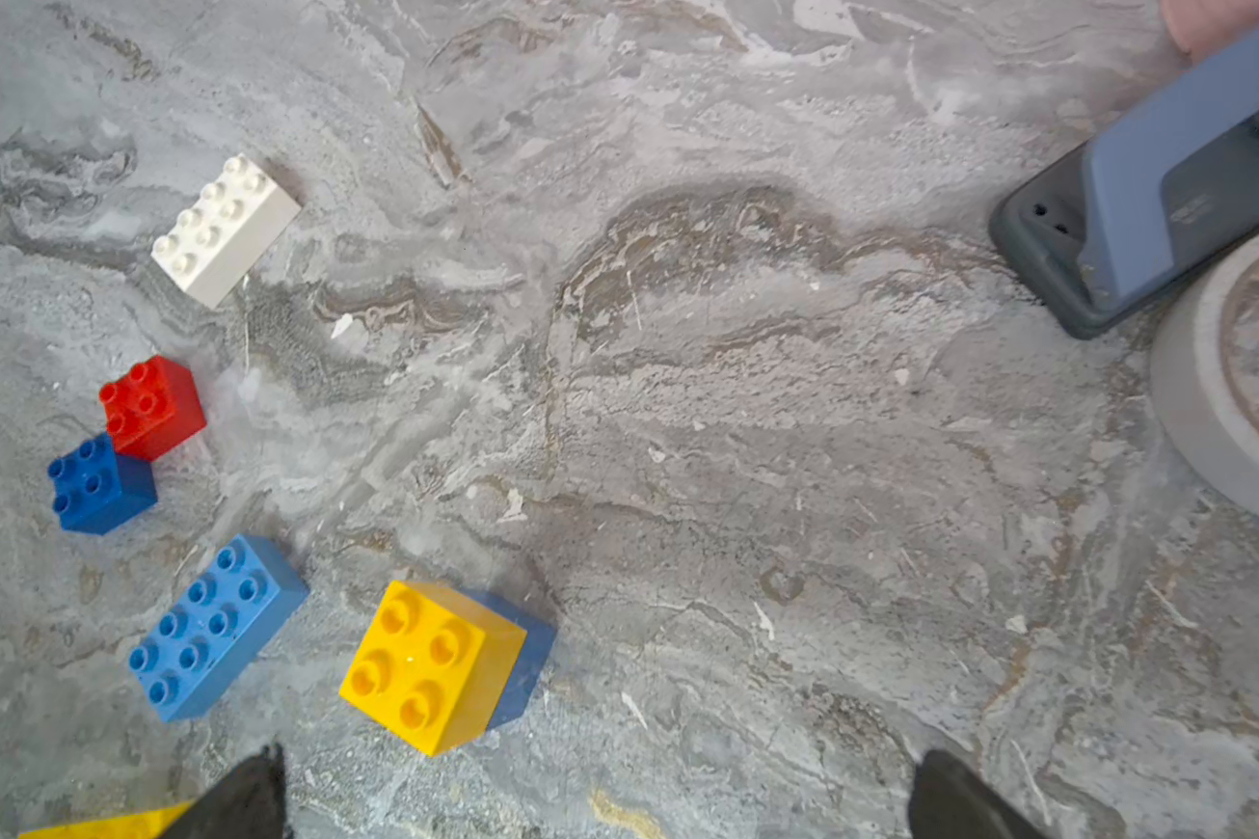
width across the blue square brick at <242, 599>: 3.6 cm
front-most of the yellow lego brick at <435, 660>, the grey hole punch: The yellow lego brick
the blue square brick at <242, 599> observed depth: 25.4 cm
